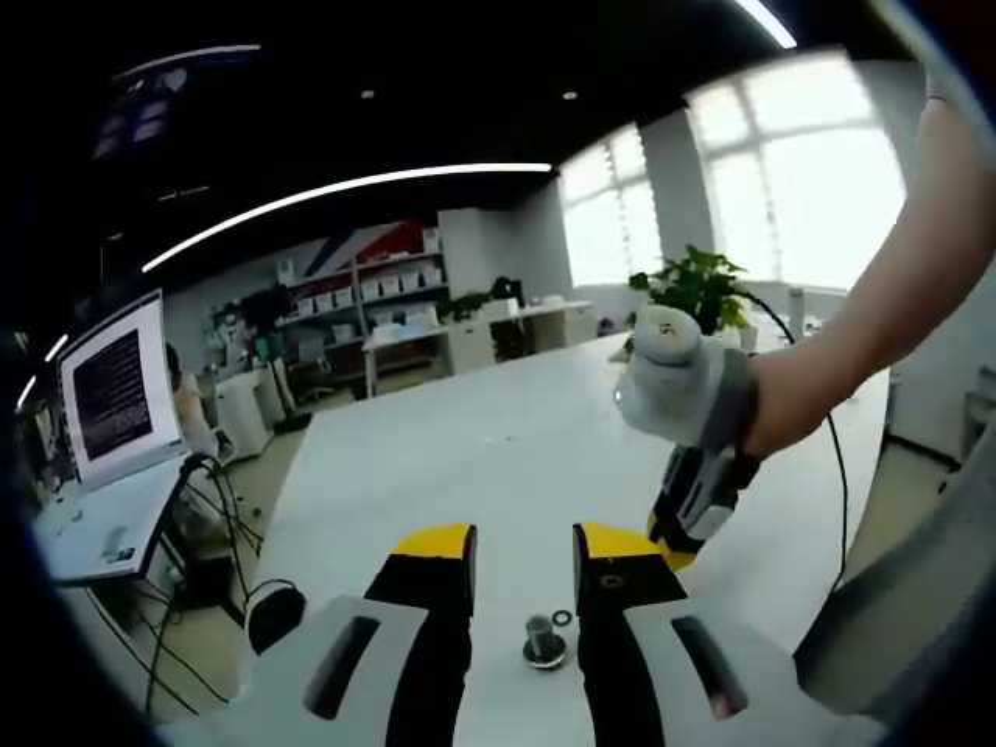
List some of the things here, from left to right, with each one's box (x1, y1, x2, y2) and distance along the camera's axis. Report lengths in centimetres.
- white desk: [255, 336, 887, 747], 58.5 cm
- white storage box: [331, 324, 355, 342], 472.3 cm
- white storage box: [361, 280, 380, 302], 481.2 cm
- white storage box: [380, 275, 402, 297], 491.9 cm
- white storage box: [400, 271, 420, 293], 504.4 cm
- white storage box: [422, 268, 442, 288], 519.7 cm
- white cabinet: [447, 322, 495, 375], 308.1 cm
- white storage box: [478, 299, 518, 322], 323.3 cm
- metal bolt: [523, 615, 566, 671], 19.0 cm
- green potted plant: [629, 244, 749, 335], 89.6 cm

